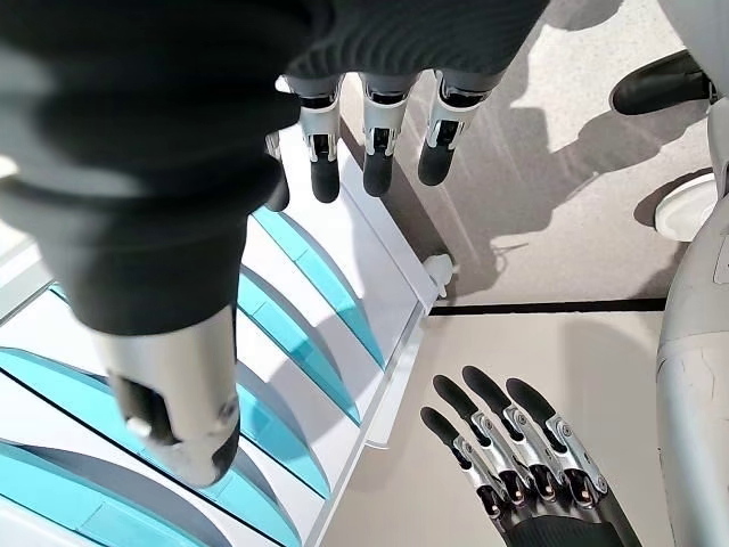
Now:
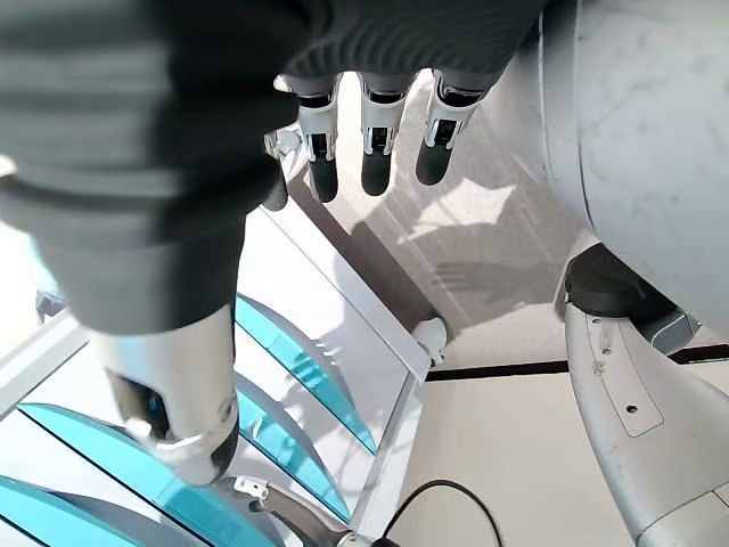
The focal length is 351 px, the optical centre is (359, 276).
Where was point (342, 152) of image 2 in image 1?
hidden
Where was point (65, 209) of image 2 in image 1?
on the gripper
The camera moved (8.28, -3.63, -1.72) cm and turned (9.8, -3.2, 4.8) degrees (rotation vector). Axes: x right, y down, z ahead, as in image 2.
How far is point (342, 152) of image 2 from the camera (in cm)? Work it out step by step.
In image 1: hidden, so can't triangulate
Estimated depth ≈ 83.6 cm
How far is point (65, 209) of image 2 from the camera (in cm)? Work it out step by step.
In image 1: it moves with the camera, so can't triangulate
Estimated depth ≈ 4.8 cm
